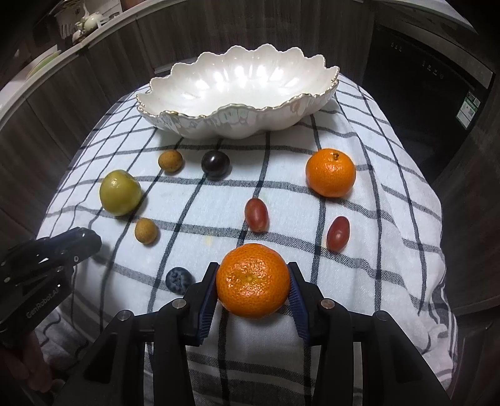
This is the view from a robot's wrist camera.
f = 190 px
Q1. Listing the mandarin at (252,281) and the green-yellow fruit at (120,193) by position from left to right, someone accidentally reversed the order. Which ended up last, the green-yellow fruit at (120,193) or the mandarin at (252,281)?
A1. the green-yellow fruit

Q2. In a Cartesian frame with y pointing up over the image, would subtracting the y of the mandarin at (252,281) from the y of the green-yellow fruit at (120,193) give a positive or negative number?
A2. positive

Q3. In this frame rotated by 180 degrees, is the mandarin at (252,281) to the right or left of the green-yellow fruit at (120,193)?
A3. left

